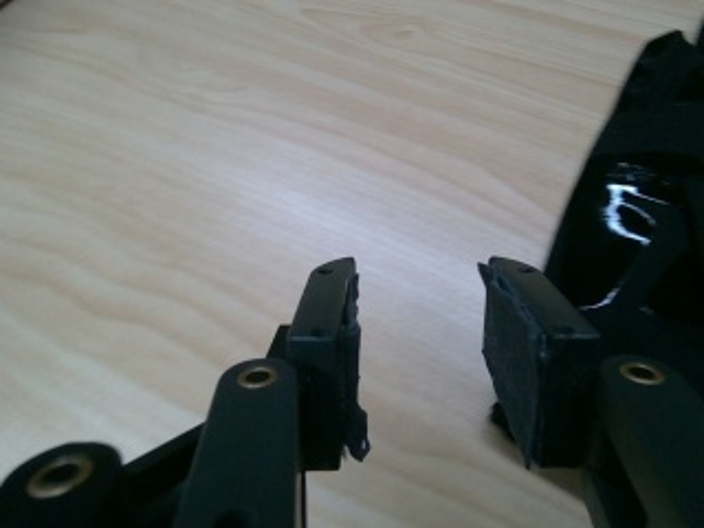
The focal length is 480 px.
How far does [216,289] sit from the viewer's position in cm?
19.4

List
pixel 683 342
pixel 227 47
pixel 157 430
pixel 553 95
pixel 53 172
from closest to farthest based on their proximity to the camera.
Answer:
pixel 683 342 → pixel 157 430 → pixel 553 95 → pixel 53 172 → pixel 227 47

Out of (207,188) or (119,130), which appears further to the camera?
(119,130)

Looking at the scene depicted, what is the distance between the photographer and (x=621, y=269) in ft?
0.504

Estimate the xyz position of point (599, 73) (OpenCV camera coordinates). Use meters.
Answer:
(0.114, -0.087, 0.211)

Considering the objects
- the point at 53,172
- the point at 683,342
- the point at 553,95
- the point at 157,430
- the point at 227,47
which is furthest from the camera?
the point at 227,47

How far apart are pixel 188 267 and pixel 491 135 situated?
141mm

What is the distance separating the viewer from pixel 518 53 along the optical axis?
0.736ft

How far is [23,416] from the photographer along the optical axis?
183mm

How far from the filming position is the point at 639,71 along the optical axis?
0.665ft

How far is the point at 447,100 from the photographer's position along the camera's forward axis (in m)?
0.219

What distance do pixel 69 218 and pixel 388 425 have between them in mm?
171

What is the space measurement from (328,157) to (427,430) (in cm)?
12.3

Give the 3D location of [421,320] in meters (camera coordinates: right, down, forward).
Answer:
(0.025, 0.020, 0.173)

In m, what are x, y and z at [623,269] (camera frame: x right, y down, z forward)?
(0.091, 0.002, 0.154)

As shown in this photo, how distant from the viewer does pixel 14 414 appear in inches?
7.24

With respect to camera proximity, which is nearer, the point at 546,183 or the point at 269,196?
the point at 546,183

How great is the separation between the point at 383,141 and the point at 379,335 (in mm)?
90

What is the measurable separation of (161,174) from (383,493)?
0.169 metres

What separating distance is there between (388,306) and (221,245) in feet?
0.250

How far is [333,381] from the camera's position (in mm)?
73

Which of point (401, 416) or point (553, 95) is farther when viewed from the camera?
point (553, 95)

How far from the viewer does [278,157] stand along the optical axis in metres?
0.220
